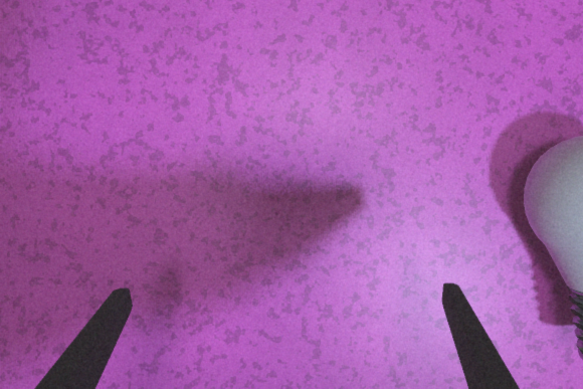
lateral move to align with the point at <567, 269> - 9.3 cm right
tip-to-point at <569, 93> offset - 10.8 cm right / 3.3 cm up / 8.0 cm forward
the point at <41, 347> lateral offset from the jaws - 9.9 cm left
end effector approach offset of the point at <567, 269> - 3.1 cm
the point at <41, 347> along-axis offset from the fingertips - 4.1 cm
